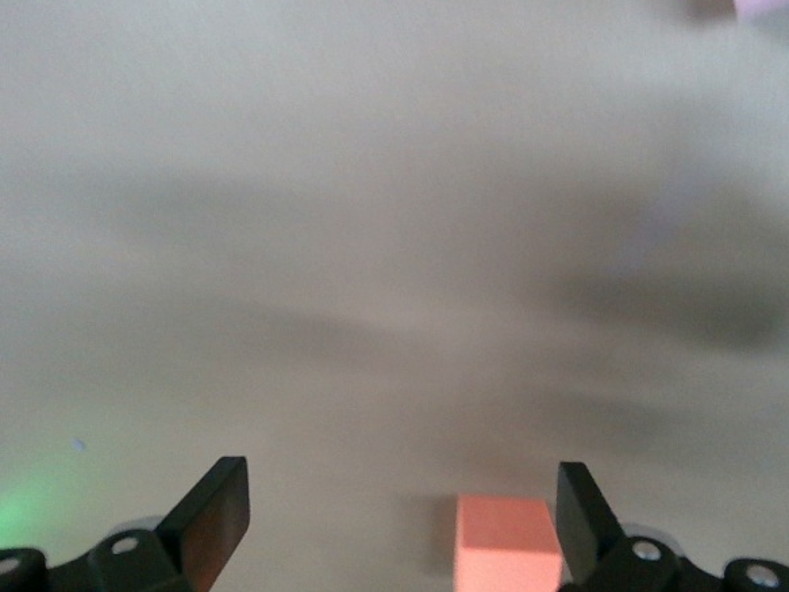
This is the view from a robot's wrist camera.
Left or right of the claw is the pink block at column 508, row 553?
Right
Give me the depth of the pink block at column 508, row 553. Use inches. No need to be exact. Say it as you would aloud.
Twelve inches
